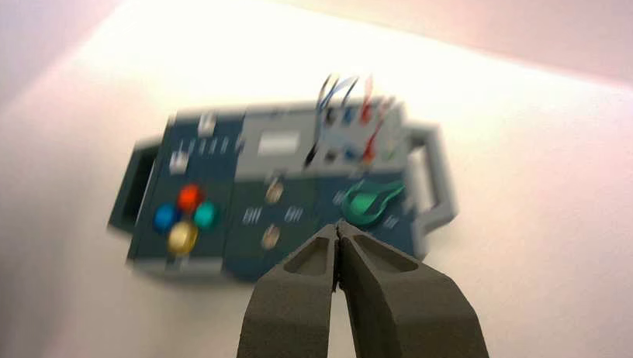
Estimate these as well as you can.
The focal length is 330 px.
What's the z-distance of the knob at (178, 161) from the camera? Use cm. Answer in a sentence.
Looking through the camera, the knob at (178, 161) is about 41.8cm away.

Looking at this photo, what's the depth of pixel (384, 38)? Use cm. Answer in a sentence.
Looking through the camera, pixel (384, 38) is about 63.3cm away.

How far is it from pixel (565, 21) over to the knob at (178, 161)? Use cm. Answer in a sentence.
Taking depth into account, pixel (565, 21) and the knob at (178, 161) are 58.6cm apart.

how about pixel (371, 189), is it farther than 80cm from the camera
No

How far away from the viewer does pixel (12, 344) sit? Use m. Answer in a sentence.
Pixel (12, 344) lies at roughly 0.412m from the camera.

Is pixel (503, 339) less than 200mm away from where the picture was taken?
No

